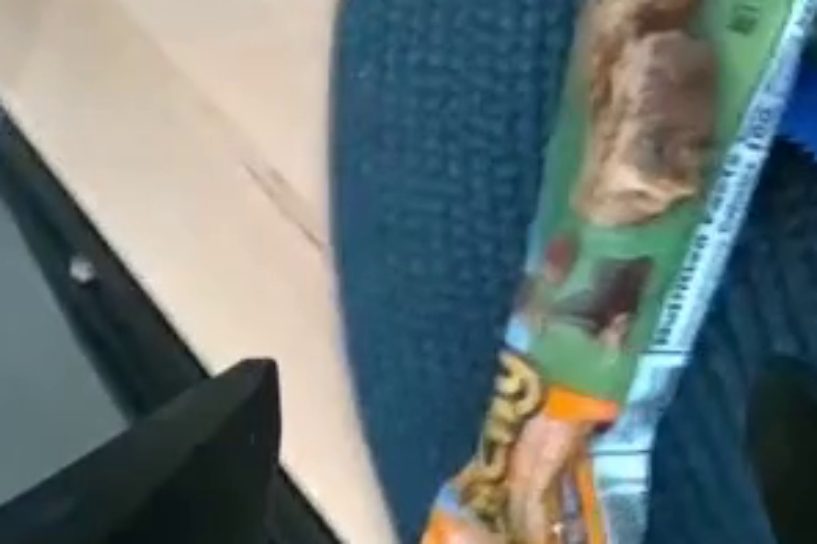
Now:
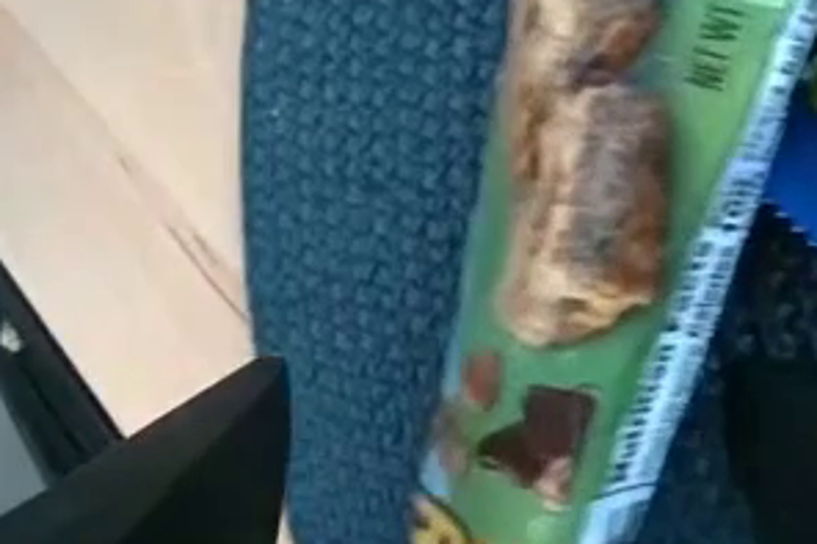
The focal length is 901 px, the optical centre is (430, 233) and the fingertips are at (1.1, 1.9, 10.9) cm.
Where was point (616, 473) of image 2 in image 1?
[661, 337]
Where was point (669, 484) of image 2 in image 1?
[700, 350]
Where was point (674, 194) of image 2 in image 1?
[716, 113]
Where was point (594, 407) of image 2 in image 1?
[648, 275]
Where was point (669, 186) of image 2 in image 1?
[713, 106]
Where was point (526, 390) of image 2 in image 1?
[597, 261]
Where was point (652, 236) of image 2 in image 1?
[698, 143]
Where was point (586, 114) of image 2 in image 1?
[650, 53]
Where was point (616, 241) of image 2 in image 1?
[671, 146]
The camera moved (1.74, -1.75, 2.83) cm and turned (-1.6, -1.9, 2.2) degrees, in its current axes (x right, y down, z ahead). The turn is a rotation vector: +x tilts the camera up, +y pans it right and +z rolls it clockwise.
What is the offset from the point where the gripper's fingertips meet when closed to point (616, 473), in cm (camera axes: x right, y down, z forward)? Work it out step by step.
In image 1: (661, 337)
Lens distortion: small
Corrected for the turn = (661, 337) rotated by (1.6, 1.9, -2.2) degrees = (696, 303)
Parallax in y = 303 - 473 = -170 px
Pixels from centre = 303 - 233 = 70 px
Depth = (focal length * move down - pixels from centre * move ahead) / parallax = (901 * (-1.75) - 70 * 2.83) / (-170) = (-1576.75 - 198.1) / (-170) = -1774.85 / (-170) = 10.4 cm
Right of the camera = (x - centre x) * depth / focal length = (616 - 430) * 10.4 / 901 = 2.1 cm
Down from the camera = (y - centre y) * depth / focal length = (473 - 233) * 10.4 / 901 = 2.8 cm
Offset = (right, down, depth) - fingertips = (2.1, 2.8, 10.4) - (1.1, 1.9, 10.9) = (1.0, 0.9, -0.5) cm
Would closing now pinch that exact spot? yes
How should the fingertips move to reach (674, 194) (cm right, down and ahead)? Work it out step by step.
In image 1: (716, 113)
Lens distortion: small
Corrected for the turn = (716, 113) rotated by (1.6, 1.9, -2.2) degrees = (745, 74)
Parallax in y = 74 - 194 = -120 px
Pixels from centre = 74 - 233 = -159 px
Depth = (focal length * move down - pixels from centre * move ahead) / parallax = (901 * (-1.75) - (-159) * 2.83) / (-120) = (-1576.75 - (-449.97)) / (-120) = -1126.78 / (-120) = 9.4 cm
Right of the camera = (x - centre x) * depth / focal length = (674 - 430) * 9.4 / 901 = 2.5 cm
Down from the camera = (y - centre y) * depth / focal length = (194 - 233) * 9.4 / 901 = -0.4 cm
Offset = (right, down, depth) - fingertips = (2.5, -0.4, 9.4) - (1.1, 1.9, 10.9) = (1.4, -2.3, -1.5) cm
Would closing now pinch that exact spot? no
